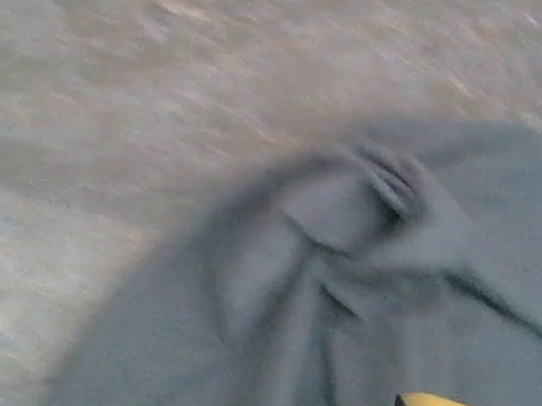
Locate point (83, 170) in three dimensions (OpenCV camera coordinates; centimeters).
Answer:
(-9.3, -1.6, 30.2)

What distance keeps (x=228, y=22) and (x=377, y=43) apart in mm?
91

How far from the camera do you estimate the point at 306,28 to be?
1.158 ft

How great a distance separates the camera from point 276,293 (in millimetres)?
310

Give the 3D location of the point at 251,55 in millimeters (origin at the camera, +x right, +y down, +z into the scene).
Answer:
(-11, -83, 340)

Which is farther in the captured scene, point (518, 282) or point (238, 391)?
point (518, 282)

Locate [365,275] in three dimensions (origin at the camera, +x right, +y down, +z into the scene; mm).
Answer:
(50, 38, 321)

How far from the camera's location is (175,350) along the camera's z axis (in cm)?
29.1

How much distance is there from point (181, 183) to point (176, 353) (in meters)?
0.09

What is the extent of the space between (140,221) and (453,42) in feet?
0.74

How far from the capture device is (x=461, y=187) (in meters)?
0.35

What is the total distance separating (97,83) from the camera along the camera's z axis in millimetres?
315

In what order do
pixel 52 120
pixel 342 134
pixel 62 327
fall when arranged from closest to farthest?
pixel 62 327 → pixel 52 120 → pixel 342 134

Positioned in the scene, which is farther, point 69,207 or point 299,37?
point 299,37

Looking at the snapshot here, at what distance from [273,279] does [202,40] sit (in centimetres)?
13.7

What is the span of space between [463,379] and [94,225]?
209 mm

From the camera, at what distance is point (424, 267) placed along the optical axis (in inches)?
12.79

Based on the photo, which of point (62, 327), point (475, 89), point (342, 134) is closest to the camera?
point (62, 327)

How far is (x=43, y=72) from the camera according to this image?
30.9cm

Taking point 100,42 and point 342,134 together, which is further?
point 342,134

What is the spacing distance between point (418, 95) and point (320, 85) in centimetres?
6.2

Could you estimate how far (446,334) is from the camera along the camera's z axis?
32.6cm

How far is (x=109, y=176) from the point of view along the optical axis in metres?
0.30
